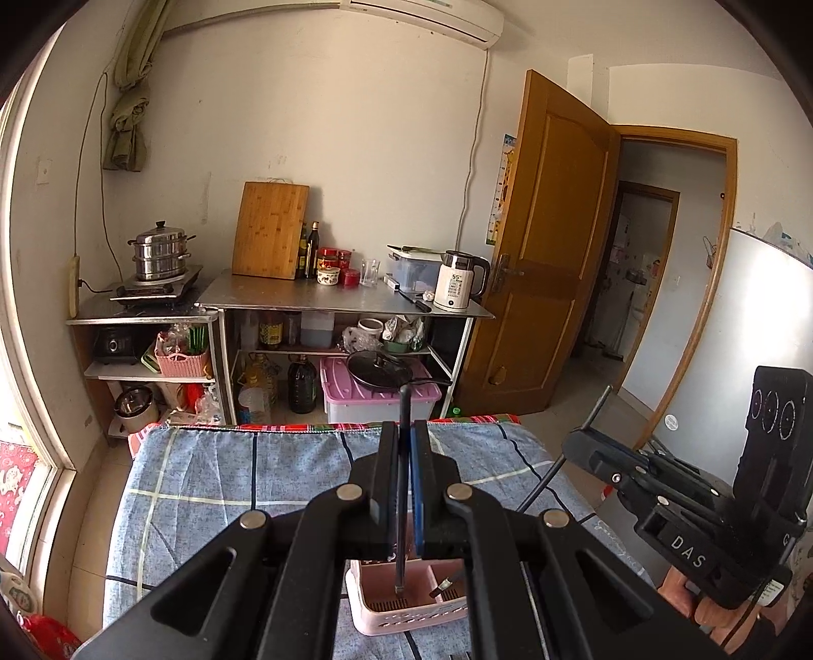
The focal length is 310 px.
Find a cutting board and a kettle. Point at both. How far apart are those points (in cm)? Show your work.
Cutting board: at (272, 209), depth: about 121.0 cm
Kettle: at (452, 292), depth: about 123.5 cm
Gap across the image: about 87.2 cm
Depth gap = 123.5 - 121.0 = 2.5 cm
Distance = sqrt(gap across the image^2 + depth gap^2) = sqrt(87.2^2 + 2.5^2) = 87.2 cm
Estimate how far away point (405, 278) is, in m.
1.402
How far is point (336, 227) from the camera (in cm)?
138.7
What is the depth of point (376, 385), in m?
1.306
